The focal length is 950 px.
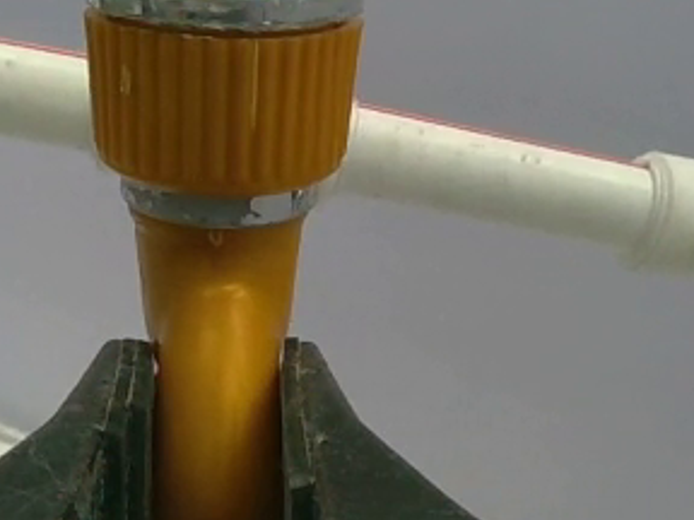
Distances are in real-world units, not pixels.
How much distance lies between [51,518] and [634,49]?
0.517m

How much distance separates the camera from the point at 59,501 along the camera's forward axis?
3.25 inches

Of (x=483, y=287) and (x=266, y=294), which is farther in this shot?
(x=483, y=287)

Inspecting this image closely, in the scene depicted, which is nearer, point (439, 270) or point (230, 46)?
point (230, 46)

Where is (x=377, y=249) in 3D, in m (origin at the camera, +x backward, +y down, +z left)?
(-0.614, -0.007, -0.018)

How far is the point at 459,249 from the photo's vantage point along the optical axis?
1.974 feet

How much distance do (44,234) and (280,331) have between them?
0.576 m

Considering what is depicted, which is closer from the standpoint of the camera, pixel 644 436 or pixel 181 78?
pixel 181 78

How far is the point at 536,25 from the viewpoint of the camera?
0.547 meters

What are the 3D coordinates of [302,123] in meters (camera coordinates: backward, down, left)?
(-0.123, -0.018, 0.006)

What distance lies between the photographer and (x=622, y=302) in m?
0.590

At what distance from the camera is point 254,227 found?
12.7 cm

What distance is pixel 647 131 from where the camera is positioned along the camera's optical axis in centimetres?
55.4

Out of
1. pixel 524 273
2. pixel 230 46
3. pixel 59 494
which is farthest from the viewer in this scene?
pixel 524 273

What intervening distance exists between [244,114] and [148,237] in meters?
0.024

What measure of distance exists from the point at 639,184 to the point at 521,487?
17.26 inches

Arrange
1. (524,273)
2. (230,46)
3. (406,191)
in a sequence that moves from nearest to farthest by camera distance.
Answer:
(230,46)
(406,191)
(524,273)

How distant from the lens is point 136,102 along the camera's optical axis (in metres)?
0.120

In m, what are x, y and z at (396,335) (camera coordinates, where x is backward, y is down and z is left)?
(-0.632, 0.050, -0.031)

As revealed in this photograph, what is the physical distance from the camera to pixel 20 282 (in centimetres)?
69.0

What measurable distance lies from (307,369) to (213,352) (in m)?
0.013

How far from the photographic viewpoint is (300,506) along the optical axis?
0.087 meters
